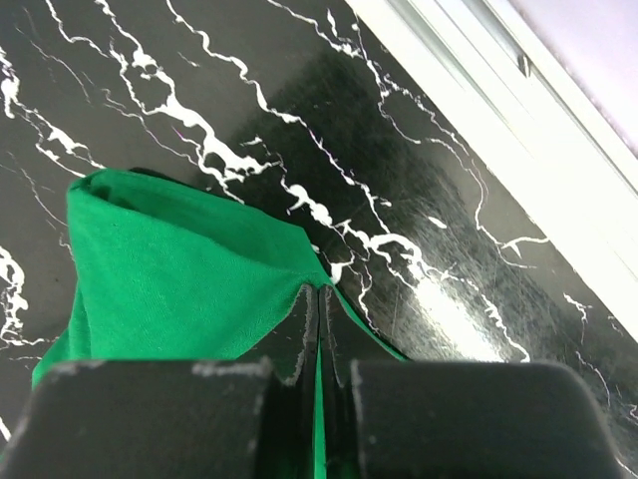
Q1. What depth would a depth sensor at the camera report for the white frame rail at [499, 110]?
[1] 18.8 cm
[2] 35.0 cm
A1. [1] 18.8 cm

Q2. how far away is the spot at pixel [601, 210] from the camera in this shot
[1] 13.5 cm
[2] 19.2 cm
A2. [2] 19.2 cm

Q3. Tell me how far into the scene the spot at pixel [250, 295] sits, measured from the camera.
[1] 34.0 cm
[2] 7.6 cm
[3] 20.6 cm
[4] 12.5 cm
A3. [3] 20.6 cm

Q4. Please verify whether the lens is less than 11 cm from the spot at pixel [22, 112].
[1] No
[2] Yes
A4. [1] No

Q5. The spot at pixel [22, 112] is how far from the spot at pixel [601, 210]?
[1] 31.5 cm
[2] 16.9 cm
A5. [1] 31.5 cm

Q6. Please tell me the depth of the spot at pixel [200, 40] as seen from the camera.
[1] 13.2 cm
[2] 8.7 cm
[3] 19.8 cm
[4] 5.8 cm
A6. [3] 19.8 cm

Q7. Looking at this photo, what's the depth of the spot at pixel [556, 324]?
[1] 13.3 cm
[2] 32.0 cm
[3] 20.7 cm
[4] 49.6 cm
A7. [3] 20.7 cm

